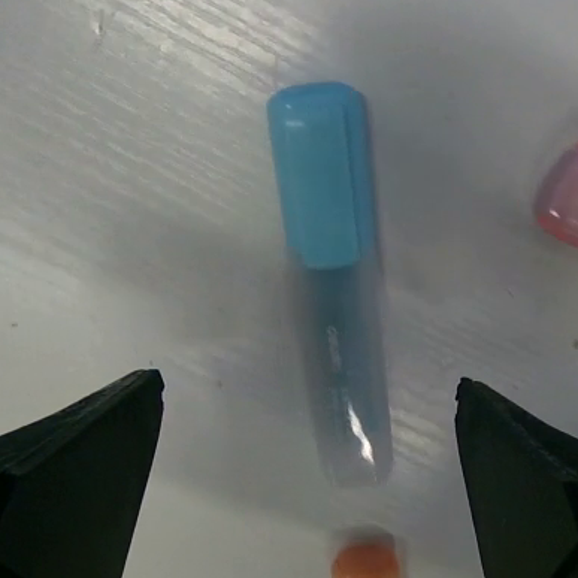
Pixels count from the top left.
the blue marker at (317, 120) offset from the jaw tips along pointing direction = 0.047 m
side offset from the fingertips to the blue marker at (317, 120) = 0.003 m right
